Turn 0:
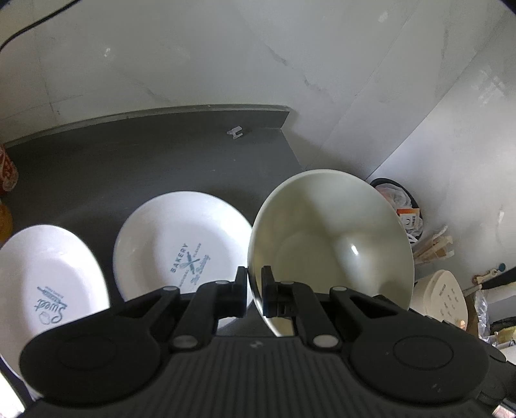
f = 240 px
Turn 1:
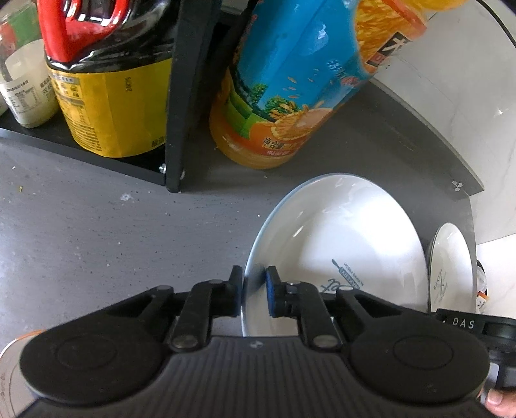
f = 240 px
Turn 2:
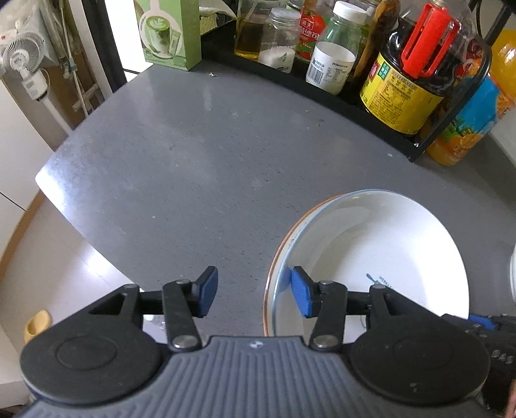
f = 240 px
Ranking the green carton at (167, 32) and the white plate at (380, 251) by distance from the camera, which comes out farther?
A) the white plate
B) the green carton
B) the green carton
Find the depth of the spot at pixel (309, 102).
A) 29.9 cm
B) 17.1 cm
A) 29.9 cm
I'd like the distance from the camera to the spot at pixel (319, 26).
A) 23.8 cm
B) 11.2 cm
A) 23.8 cm
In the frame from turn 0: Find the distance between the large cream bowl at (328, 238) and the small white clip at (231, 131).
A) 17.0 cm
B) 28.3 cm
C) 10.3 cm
B) 28.3 cm
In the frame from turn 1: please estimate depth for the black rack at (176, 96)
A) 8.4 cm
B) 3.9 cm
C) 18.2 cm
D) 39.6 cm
A) 8.4 cm
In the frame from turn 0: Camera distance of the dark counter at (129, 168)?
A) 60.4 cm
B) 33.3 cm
B) 33.3 cm
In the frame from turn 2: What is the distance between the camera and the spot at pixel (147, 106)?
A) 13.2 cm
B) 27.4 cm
B) 27.4 cm
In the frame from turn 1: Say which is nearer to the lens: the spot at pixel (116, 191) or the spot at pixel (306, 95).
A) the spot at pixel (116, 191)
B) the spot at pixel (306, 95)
B) the spot at pixel (306, 95)
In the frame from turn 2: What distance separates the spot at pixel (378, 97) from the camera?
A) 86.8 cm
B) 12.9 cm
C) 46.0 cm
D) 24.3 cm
D) 24.3 cm
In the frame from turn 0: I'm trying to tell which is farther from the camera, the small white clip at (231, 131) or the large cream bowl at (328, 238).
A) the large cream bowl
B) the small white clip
B) the small white clip
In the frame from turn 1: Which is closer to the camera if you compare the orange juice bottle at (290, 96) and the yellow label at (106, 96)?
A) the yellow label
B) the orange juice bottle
A) the yellow label
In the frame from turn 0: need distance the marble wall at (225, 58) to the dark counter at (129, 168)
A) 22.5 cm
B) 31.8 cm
A) 22.5 cm
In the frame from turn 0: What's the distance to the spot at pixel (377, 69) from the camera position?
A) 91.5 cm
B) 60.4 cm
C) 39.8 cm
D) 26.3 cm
C) 39.8 cm
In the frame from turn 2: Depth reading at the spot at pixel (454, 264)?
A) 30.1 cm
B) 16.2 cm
B) 16.2 cm
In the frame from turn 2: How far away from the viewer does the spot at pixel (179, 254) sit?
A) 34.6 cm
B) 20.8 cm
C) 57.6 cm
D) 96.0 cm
B) 20.8 cm
